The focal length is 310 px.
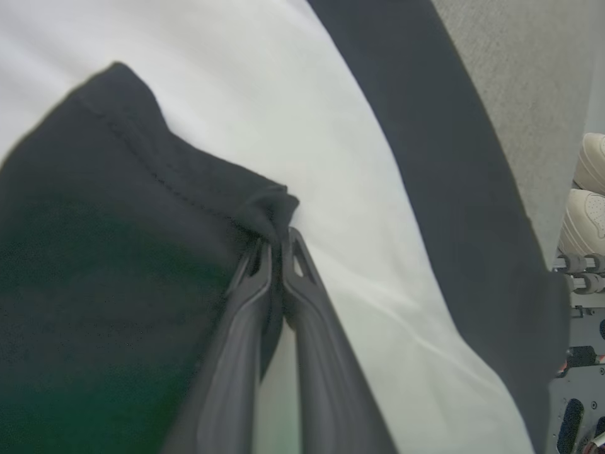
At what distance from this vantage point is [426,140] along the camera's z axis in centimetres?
16.1

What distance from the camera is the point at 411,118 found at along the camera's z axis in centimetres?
16.0

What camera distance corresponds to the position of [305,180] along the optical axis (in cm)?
13.9

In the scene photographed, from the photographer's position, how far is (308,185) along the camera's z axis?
0.139 metres
